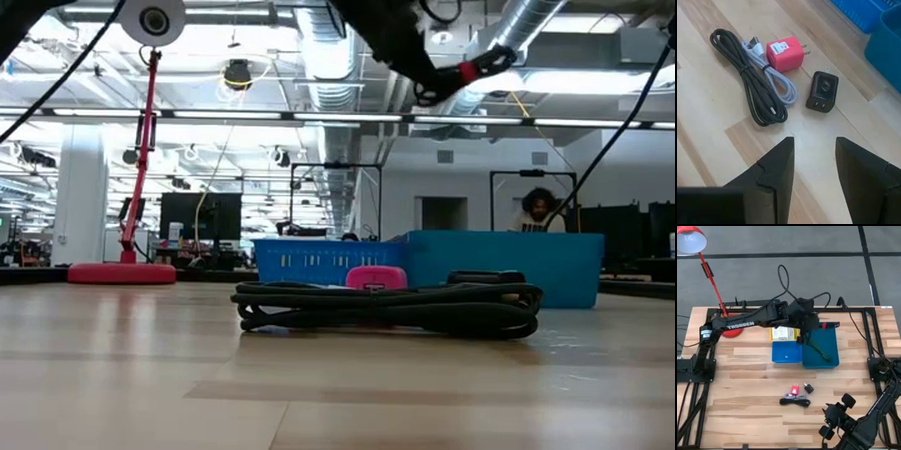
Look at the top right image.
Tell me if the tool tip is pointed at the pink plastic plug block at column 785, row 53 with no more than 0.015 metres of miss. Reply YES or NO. NO
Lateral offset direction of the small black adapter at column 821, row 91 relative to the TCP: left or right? Pretty sure it's right.
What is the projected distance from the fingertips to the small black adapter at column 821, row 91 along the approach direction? Still 0.142 metres.
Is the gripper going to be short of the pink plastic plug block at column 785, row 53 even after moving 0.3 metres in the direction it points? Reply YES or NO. NO
